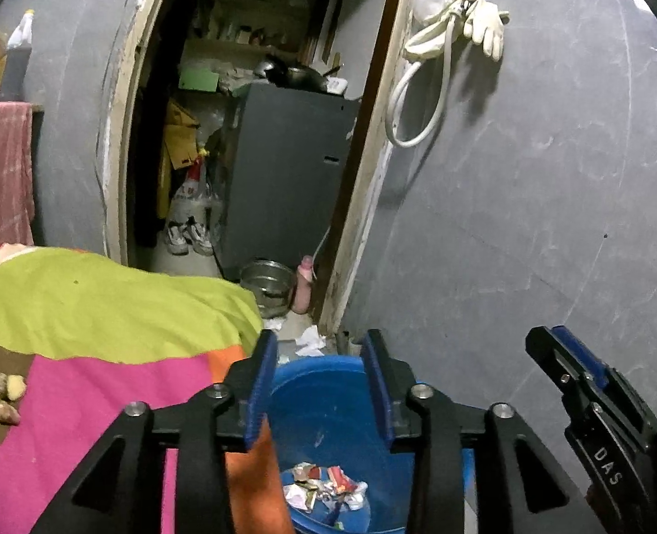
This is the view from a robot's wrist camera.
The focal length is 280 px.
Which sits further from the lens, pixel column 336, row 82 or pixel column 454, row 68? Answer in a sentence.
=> Checking pixel column 454, row 68 against pixel column 336, row 82, the farther from the camera turns out to be pixel column 336, row 82.
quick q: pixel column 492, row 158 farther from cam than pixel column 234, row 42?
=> No
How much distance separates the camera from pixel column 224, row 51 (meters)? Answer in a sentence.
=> The camera is separated from pixel column 224, row 51 by 1.330 m.
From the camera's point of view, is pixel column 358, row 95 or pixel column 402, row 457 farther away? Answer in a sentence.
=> Of pixel column 402, row 457 and pixel column 358, row 95, the more remote from the camera is pixel column 358, row 95.
